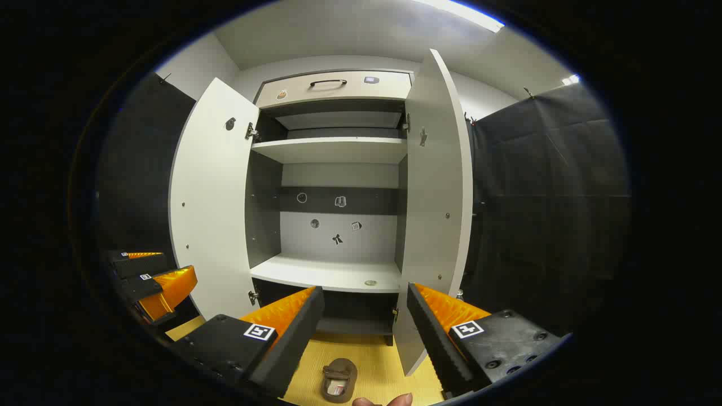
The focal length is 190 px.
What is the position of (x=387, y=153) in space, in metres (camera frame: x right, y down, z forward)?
(0.081, -0.200, 0.556)

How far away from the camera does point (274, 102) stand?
0.42 metres

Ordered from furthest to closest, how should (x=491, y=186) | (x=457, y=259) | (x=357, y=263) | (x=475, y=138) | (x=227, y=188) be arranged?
(x=475, y=138) > (x=491, y=186) > (x=357, y=263) > (x=227, y=188) > (x=457, y=259)

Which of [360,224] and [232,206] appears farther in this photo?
[360,224]

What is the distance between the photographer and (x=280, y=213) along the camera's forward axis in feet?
2.44

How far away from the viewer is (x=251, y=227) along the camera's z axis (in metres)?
0.51

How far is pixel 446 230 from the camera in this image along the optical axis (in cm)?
22.5

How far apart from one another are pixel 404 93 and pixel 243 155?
1.707ft

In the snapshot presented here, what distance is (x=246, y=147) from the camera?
424 mm

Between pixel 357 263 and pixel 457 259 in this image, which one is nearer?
pixel 457 259

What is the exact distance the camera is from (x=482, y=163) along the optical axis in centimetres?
104.0

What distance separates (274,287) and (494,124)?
165.5 centimetres

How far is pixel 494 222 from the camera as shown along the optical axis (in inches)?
35.41

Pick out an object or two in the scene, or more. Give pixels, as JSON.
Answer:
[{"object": "brown shoe", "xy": [339, 379]}]

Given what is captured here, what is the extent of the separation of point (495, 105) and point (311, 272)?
2.09 meters

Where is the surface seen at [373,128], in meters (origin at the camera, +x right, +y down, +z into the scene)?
(0.048, -0.387, 0.714)

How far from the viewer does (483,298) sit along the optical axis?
0.84 metres

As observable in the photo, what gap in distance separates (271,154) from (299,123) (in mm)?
200
